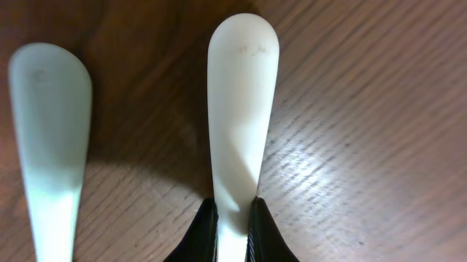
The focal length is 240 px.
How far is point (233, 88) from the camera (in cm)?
7.3
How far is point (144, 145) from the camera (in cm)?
8.9
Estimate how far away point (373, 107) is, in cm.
9.0
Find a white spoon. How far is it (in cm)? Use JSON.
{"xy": [49, 76], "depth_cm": 7.4}
